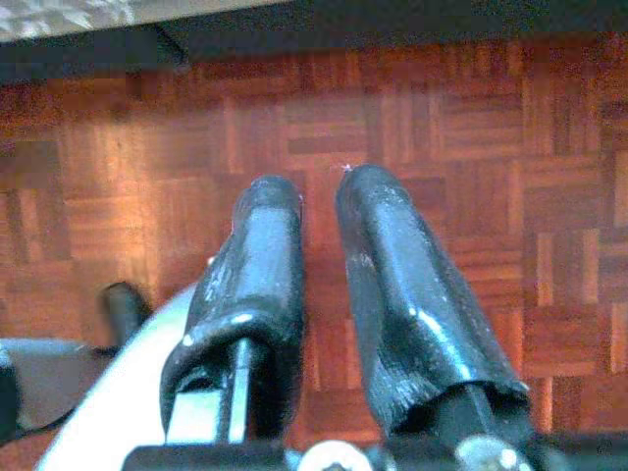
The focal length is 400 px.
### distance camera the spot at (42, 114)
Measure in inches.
About 26.2 inches.

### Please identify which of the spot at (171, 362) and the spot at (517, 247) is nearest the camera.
the spot at (171, 362)

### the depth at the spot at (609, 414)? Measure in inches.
About 29.2 inches.

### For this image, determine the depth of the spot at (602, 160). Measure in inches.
Around 26.7 inches.

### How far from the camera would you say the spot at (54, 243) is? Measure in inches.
I'd estimate 27.3 inches.

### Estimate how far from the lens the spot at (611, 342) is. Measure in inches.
The camera is 28.3 inches from the spot at (611, 342).

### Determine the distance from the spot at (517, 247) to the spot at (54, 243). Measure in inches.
~32.5 inches

